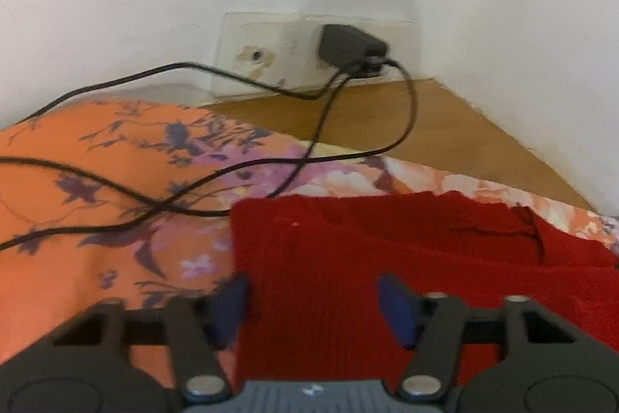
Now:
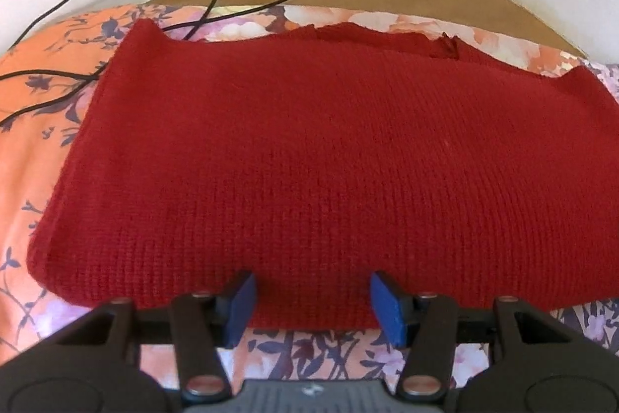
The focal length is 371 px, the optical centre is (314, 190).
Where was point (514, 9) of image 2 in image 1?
[539, 165]
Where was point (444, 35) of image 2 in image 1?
[517, 204]
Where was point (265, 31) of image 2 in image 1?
[374, 187]
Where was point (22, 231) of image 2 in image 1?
out of view
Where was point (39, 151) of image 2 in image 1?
hidden
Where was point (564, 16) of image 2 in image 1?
[582, 173]
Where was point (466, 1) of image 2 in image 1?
[507, 158]
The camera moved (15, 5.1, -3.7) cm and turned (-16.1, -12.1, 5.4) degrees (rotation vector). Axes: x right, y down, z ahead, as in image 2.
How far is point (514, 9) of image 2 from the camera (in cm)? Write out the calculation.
Match in image 1: (539, 165)
Lens distortion: too large to triangulate
Depth ≈ 41.2 cm
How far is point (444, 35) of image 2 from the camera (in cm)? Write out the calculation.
Match in image 1: (517, 204)
Lens distortion: too large to triangulate
Depth ≈ 31.5 cm
